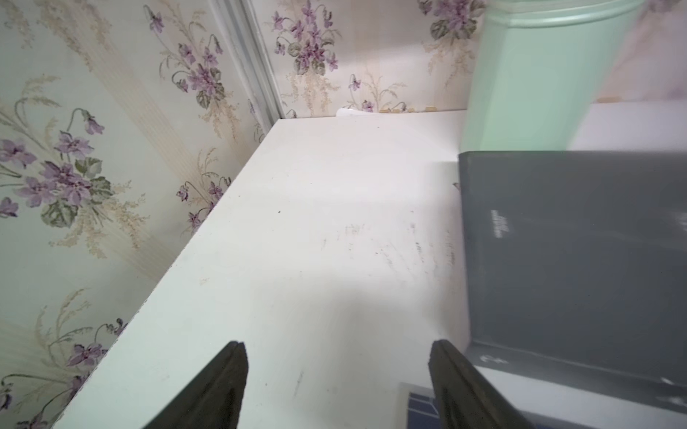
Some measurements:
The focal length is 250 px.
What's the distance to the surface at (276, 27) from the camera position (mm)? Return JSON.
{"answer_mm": 405}
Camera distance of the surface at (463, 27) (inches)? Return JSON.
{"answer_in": 13.8}
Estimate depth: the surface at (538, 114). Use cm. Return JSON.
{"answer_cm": 22.2}
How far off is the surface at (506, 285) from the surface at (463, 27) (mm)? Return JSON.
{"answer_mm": 356}
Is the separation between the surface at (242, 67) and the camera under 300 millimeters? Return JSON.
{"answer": false}
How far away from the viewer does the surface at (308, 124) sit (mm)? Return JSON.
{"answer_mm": 444}
